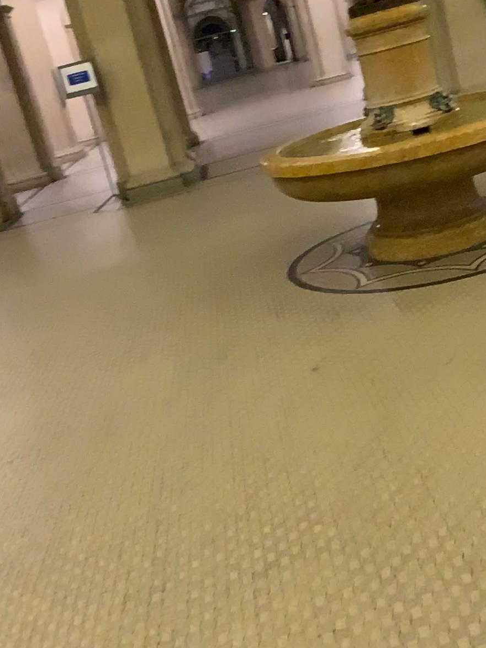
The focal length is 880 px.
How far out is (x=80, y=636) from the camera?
2643 millimetres

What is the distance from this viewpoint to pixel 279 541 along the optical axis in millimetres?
2809

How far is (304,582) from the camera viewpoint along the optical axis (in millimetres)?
2567

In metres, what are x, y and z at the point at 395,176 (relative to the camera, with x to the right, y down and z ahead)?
(0.81, -0.78, 4.61)

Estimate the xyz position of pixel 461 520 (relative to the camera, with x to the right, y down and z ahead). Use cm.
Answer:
(65, 58, 265)

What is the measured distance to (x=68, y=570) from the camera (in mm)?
3017

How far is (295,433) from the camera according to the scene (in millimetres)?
3522

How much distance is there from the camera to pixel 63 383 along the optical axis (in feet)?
15.7

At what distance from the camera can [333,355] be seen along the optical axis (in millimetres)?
4214

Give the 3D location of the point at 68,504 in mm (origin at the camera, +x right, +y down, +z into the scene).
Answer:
(-665, 684, 3497)

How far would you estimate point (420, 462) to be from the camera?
3.04 metres

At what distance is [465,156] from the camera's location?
4627 millimetres
